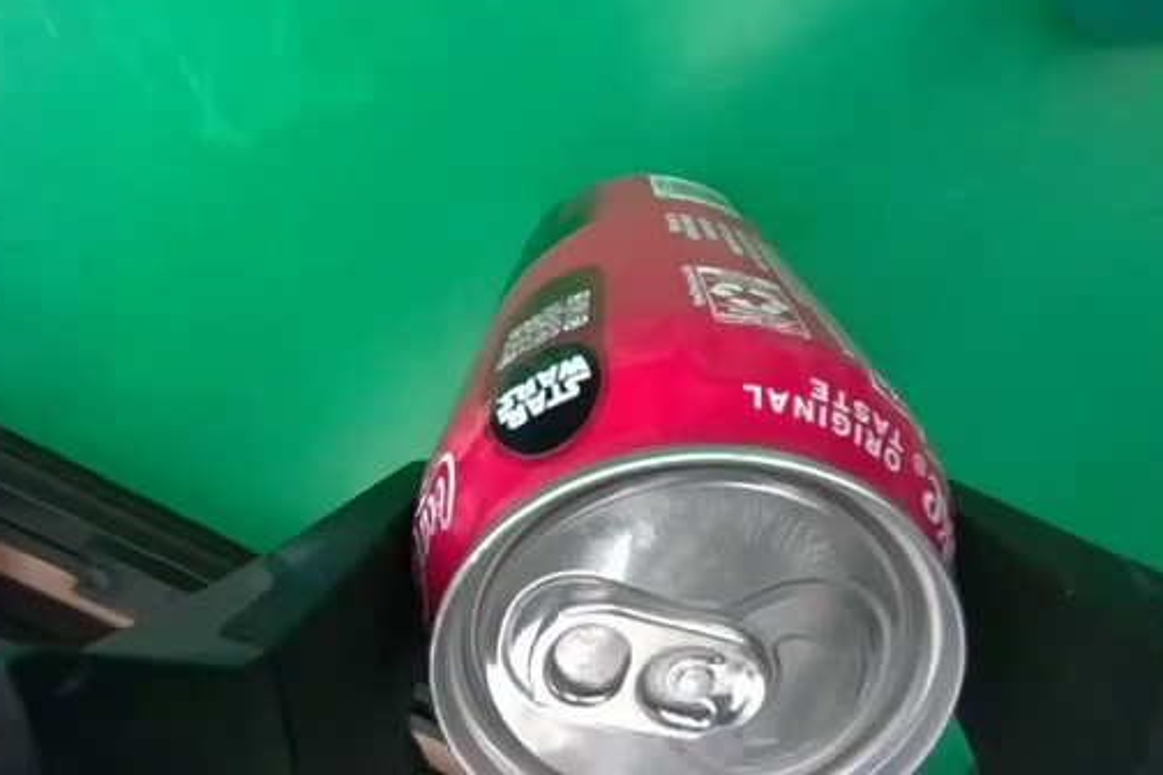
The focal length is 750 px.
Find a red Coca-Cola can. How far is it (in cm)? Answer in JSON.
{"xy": [684, 524], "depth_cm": 7.1}
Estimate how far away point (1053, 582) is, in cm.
7.1
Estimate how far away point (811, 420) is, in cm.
7.2
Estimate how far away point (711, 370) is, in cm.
7.3
